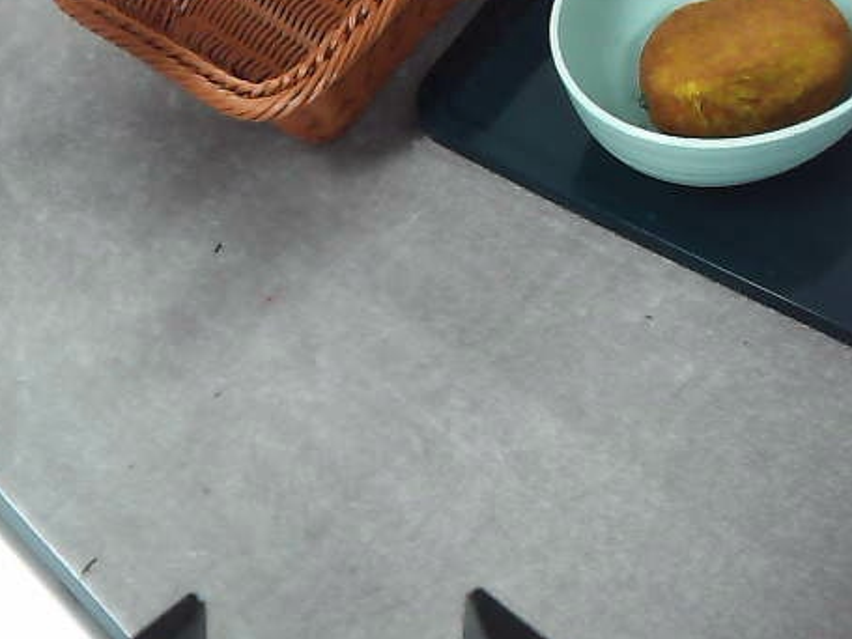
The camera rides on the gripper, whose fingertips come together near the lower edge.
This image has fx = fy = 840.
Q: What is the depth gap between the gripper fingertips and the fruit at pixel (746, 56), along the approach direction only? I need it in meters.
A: 0.206m
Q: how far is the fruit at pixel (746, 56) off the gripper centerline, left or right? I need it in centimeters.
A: right: 14.0cm
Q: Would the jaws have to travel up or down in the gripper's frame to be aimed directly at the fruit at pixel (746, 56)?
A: up
